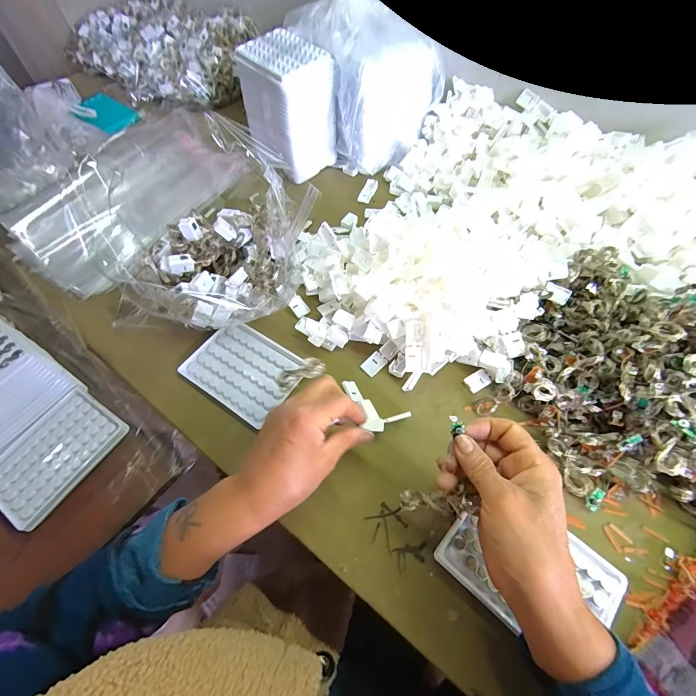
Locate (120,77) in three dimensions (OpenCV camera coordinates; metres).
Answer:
(-0.472, -0.561, 0.728)

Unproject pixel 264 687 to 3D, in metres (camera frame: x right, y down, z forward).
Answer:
(-0.057, 0.230, 0.238)

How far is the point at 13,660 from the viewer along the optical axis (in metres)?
0.232

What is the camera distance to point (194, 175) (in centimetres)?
60.2

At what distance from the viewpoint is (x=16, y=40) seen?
0.981 meters

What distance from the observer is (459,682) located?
0.273m

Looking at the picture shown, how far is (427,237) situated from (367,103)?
0.253 meters

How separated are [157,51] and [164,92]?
0.096m

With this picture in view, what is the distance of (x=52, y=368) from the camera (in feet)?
1.322

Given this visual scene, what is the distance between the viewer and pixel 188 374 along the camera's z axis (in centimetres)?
40.8

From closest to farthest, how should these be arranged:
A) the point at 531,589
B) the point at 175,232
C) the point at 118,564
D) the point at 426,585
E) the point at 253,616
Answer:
the point at 531,589 < the point at 118,564 < the point at 426,585 < the point at 253,616 < the point at 175,232

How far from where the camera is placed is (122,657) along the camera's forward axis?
0.686 feet

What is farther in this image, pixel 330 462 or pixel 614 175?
pixel 614 175

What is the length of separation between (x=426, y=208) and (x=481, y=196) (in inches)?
3.13

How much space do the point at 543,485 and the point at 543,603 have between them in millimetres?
68

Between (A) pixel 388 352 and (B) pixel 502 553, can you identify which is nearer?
(B) pixel 502 553

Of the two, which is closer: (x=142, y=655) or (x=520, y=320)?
(x=142, y=655)

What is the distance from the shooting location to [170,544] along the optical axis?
27.3 cm

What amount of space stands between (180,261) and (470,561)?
0.430 meters

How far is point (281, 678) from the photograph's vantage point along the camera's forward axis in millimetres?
250

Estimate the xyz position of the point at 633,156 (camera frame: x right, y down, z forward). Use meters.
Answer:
(0.378, -0.254, 0.466)

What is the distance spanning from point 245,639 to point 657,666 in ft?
1.029

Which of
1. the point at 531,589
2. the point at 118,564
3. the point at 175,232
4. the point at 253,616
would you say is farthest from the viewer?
the point at 175,232
